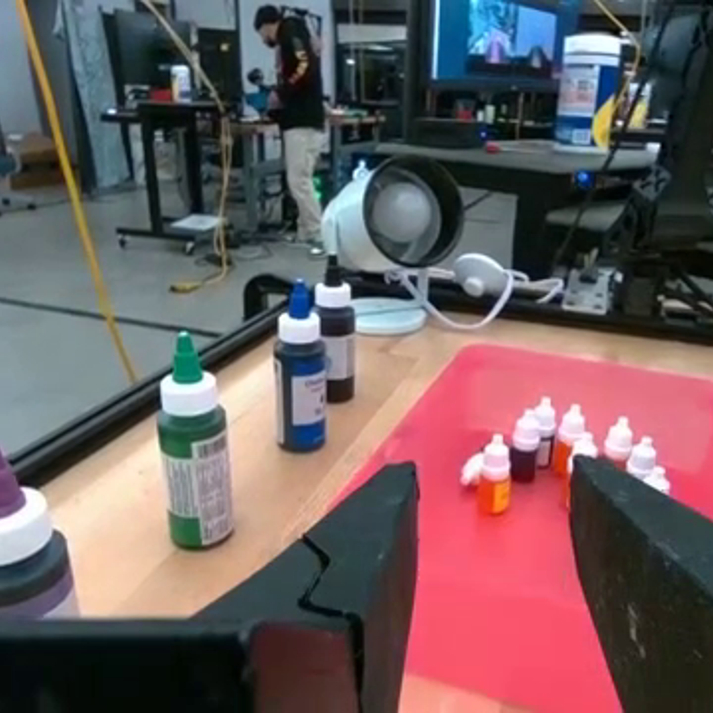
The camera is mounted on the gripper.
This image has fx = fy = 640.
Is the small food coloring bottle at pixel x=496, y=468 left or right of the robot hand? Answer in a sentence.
Relative to my fingers, the small food coloring bottle at pixel x=496, y=468 is on my right.
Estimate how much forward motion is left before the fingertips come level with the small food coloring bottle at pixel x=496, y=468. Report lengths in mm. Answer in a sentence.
Looking down the gripper's axis, the fingertips are behind the small food coloring bottle at pixel x=496, y=468 by 240 millimetres.
